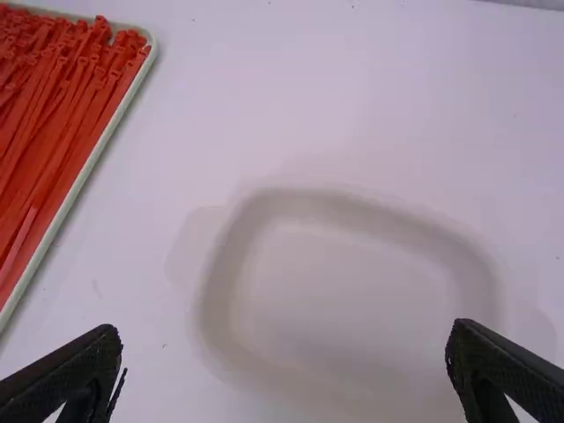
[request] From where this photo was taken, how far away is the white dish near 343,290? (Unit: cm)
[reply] Around 25.0 cm.
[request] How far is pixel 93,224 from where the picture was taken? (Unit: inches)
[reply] 11.3 in from the camera.
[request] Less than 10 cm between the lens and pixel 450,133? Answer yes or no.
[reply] no
